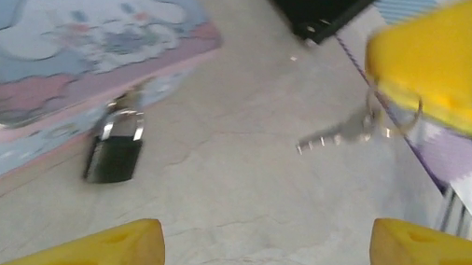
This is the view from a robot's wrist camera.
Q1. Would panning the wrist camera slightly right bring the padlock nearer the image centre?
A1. no

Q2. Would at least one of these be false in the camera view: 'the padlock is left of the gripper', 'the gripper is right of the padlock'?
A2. no

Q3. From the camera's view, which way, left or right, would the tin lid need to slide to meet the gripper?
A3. right

